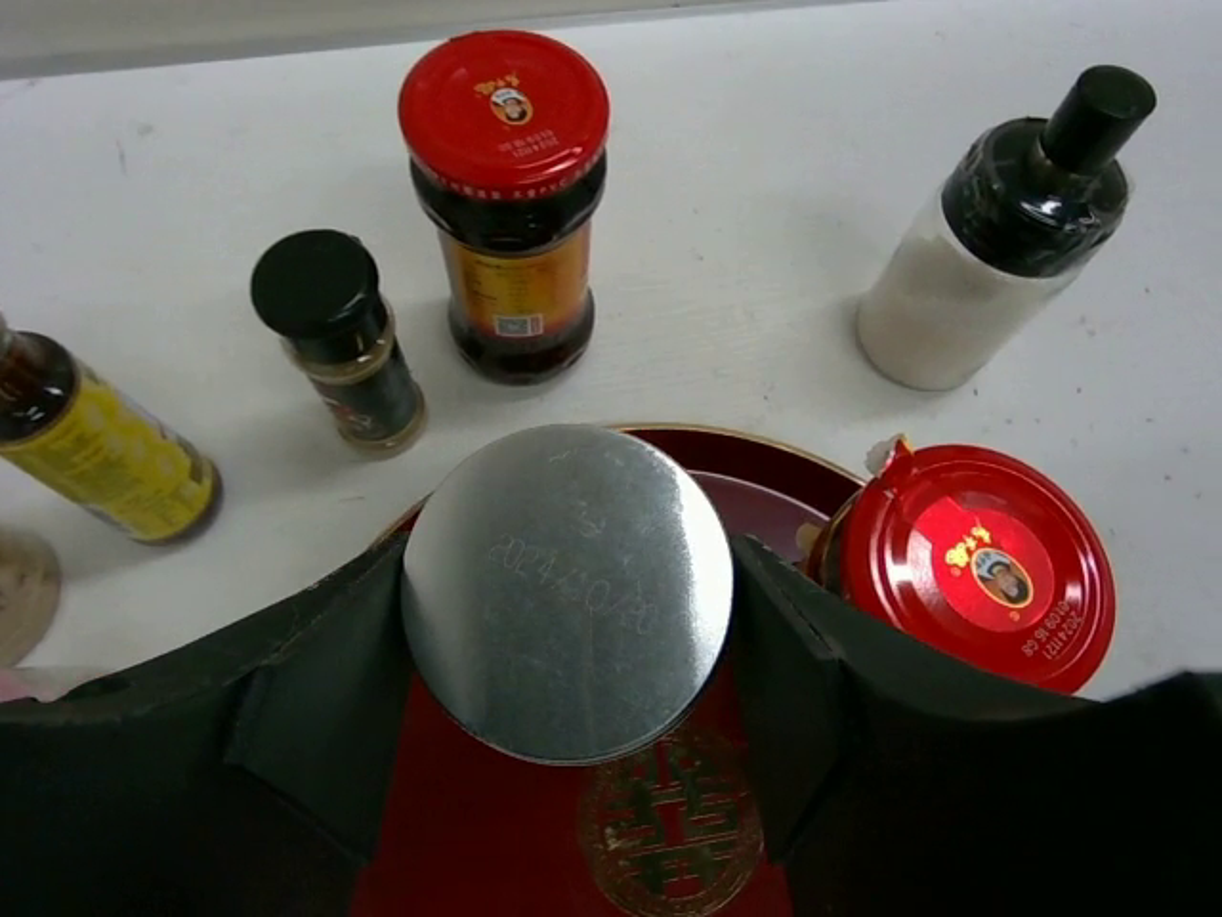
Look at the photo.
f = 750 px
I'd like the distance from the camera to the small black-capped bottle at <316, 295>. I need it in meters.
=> Maybe 0.236 m.
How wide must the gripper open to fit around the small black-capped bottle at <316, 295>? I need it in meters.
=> Looks like 0.037 m.
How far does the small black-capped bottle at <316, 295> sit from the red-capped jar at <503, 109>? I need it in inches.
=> About 3.2 in.
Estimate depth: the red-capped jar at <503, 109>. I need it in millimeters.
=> Somewhere near 228 mm.
